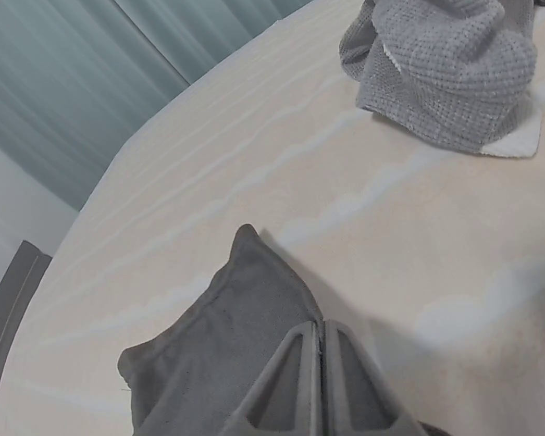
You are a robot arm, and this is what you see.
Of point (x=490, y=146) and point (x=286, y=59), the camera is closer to point (x=490, y=146).
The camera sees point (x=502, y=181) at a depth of 9.1 cm.
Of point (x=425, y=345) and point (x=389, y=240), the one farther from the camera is point (x=389, y=240).
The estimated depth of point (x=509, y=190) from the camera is 8.6 cm.
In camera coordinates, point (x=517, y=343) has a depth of 6.2 cm.
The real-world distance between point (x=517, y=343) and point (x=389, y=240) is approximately 6.7 cm.
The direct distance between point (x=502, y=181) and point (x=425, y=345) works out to 7.7 cm.
